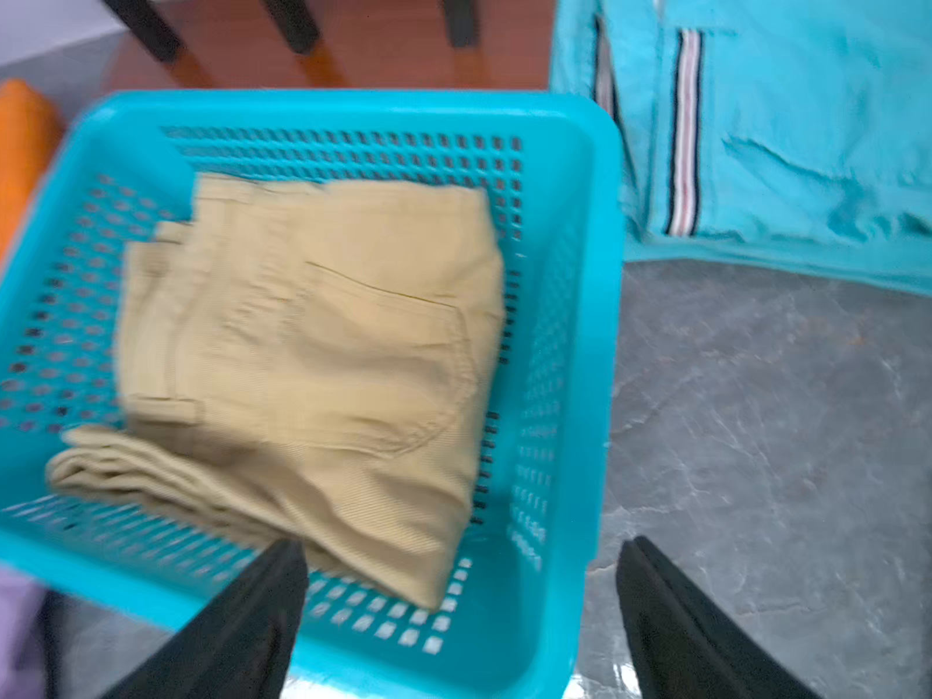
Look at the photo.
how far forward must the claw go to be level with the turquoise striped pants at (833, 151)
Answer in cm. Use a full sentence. To be level with the turquoise striped pants at (833, 151), the gripper must still advance 21.3 centimetres.
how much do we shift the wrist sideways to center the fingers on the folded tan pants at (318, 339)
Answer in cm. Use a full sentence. The side-to-side move that centers the gripper on the folded tan pants at (318, 339) is 8.6 centimetres left.
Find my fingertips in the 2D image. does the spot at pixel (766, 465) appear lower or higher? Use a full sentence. The spot at pixel (766, 465) is higher in the 2D image.
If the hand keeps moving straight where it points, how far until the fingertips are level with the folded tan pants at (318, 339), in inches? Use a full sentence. In the pointing direction, the distance still to close between the jaws and the folded tan pants at (318, 339) is 6.3 inches.
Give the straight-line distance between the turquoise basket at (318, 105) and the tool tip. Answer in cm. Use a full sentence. From the fingertips, the distance to the turquoise basket at (318, 105) comes to 22.6 centimetres.
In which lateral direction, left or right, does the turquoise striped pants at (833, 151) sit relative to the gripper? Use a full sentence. The side of the gripper that the turquoise striped pants at (833, 151) is on is the right.
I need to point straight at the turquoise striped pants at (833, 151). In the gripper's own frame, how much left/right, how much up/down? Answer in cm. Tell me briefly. The gripper should go 24.0 centimetres right and 7.9 centimetres up.
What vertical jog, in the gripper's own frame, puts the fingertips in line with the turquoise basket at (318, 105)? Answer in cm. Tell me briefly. Move 10.1 centimetres up.
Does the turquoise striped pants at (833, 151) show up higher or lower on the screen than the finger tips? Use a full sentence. In the photo, the turquoise striped pants at (833, 151) appears higher than the finger tips.
